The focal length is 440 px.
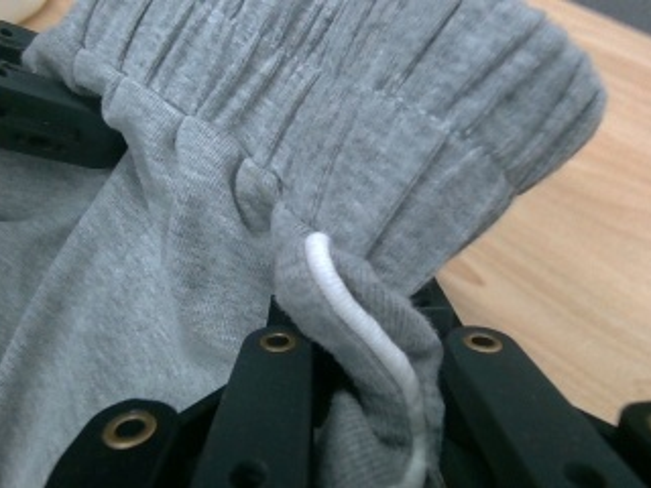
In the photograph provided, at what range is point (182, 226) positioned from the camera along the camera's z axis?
9.6 cm

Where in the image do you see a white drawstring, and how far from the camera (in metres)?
(363, 336), 0.073 metres

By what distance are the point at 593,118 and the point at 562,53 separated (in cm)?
1.3

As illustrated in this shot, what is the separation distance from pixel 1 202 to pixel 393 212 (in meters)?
0.13

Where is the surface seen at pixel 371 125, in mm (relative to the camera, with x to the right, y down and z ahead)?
(8, -22, 83)

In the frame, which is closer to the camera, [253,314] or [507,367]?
[507,367]

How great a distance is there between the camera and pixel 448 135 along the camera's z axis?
3.06 inches

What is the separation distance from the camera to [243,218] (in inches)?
3.82

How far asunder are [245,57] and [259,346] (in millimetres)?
61

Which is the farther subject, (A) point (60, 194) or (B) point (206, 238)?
(A) point (60, 194)

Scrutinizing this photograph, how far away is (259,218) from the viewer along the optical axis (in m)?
0.10

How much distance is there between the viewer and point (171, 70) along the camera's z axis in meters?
0.10

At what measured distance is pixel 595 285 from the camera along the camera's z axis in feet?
0.59

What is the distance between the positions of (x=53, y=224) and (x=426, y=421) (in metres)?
0.12

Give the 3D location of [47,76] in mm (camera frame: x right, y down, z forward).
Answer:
(-64, -39, 100)

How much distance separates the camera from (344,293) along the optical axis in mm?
75

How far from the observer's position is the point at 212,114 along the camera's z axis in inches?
3.81
